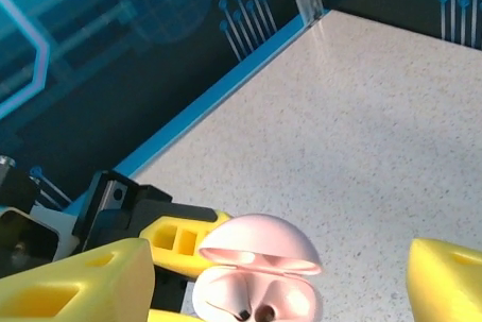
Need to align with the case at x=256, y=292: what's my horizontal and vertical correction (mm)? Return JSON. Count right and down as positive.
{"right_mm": -8, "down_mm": 58}
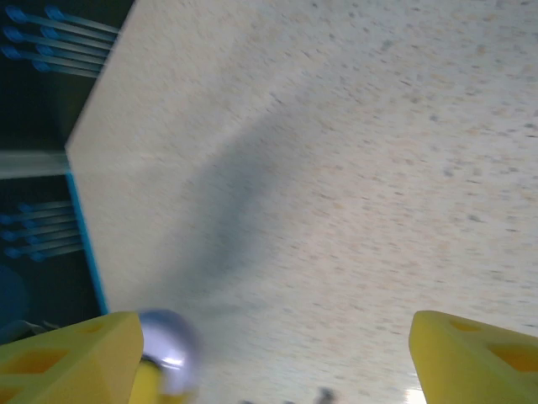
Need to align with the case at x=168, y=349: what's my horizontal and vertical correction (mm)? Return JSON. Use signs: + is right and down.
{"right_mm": -54, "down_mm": 70}
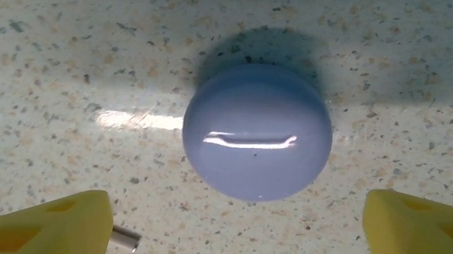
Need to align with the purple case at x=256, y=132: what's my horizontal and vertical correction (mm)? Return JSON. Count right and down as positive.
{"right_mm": 6, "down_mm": -14}
